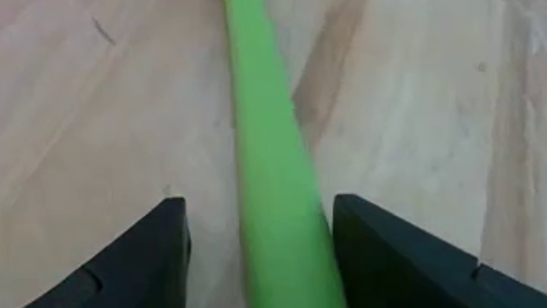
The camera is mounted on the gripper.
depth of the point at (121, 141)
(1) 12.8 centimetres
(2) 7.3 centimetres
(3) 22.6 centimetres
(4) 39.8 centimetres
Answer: 1
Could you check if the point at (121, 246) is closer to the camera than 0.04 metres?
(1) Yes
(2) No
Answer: 2
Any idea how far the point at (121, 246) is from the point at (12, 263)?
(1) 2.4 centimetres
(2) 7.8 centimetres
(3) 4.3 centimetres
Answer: 3
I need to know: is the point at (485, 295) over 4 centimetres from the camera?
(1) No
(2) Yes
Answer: 2
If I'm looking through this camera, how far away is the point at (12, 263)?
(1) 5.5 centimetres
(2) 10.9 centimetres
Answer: 2
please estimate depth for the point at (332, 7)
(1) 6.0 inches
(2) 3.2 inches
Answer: 1
